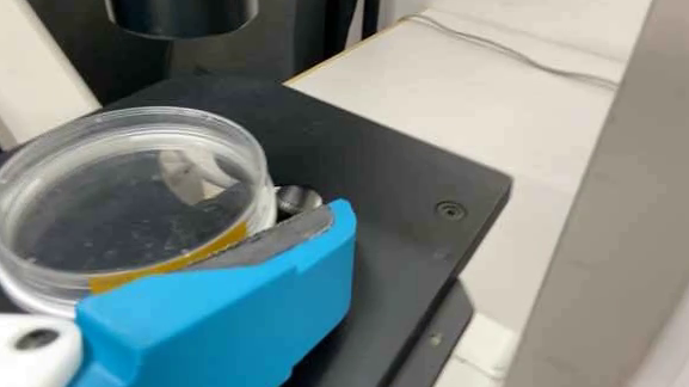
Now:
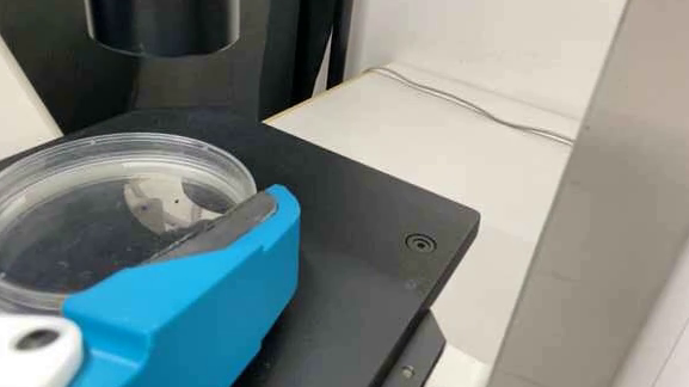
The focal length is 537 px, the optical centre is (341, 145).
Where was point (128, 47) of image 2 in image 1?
[148, 29]
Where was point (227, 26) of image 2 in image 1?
[245, 5]
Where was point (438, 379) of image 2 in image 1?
[466, 346]
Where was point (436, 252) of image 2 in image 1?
[466, 220]
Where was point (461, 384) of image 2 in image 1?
[489, 351]
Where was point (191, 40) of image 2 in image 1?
[209, 21]
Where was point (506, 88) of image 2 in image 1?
[549, 33]
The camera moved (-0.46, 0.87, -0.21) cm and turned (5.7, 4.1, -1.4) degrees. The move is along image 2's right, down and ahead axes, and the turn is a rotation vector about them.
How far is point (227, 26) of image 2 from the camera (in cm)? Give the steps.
Same point in image 1: (245, 5)
Lens distortion: small
With the camera's turn undone = (245, 5) rotated by (-5.7, -4.1, 1.4) degrees = (210, 56)
Shift in y = 56 − 26 = 30 px
Pixels from centre = 56 − 145 = -89 px
Depth = (focal length × move down − pixels from centre × move ahead) ÷ shift = (537 × 0.87 − (-89) × (-0.21)) ÷ 30 = (467.19 − 18.69) ÷ 30 = 448.5 ÷ 30 = 14.9 cm
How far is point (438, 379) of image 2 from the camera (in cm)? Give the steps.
Same point in image 1: (466, 346)
Lens distortion: small
With the camera's turn undone = (466, 346) rotated by (-5.7, -4.1, 1.4) degrees = (425, 409)
Shift in y = 409 − 379 = 30 px
Pixels from centre = 409 − 145 = 264 px
Depth = (focal length × move down − pixels from centre × move ahead) ÷ shift = (537 × 0.87 − 264 × (-0.21)) ÷ 30 = (467.19 − (-55.44)) ÷ 30 = 522.63 ÷ 30 = 17.4 cm
